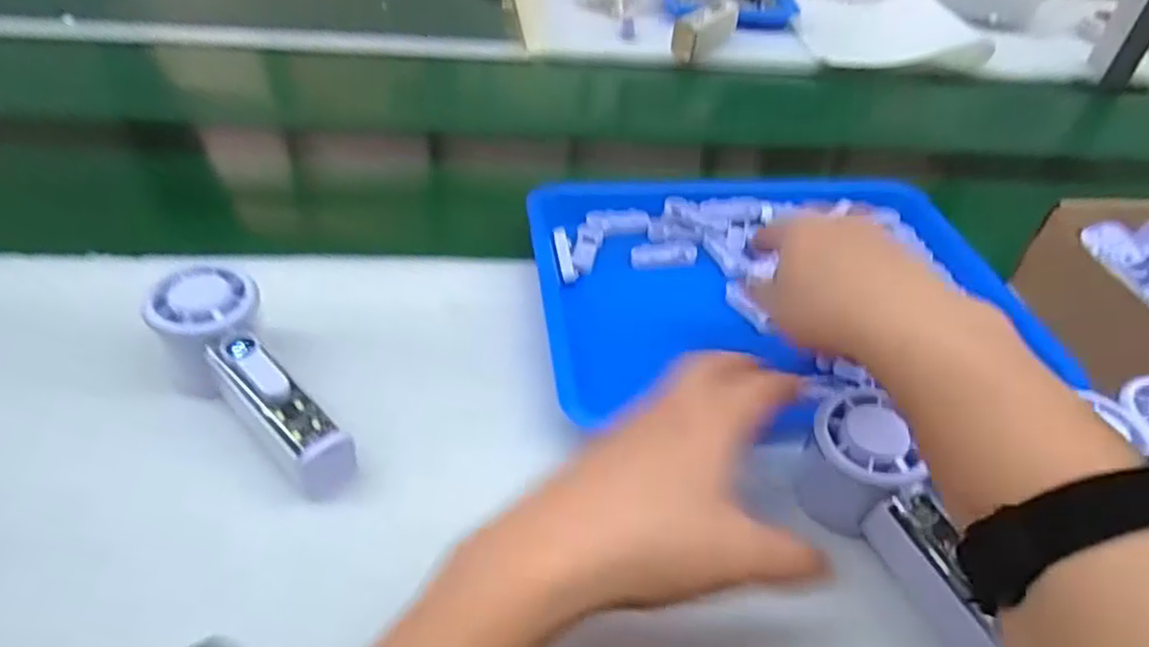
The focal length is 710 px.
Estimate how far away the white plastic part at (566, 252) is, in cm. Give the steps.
Endpoints: (557, 227), (572, 283)
Real span ~ 4.3 cm
Apparent span = sqrt((572 - 557)**2 + (283 - 227)**2) = 58 px
Distance = focal length * real span / apparent span = 710 * 4.3 / 58 = 52.6 cm
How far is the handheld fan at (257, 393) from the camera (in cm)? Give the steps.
Endpoints: (179, 268), (322, 499)
Real span ~ 14.8 cm
Apparent span = sqrt((322 - 179)**2 + (499 - 268)**2) = 272 px
Distance = focal length * real span / apparent span = 710 * 14.8 / 272 = 38.6 cm
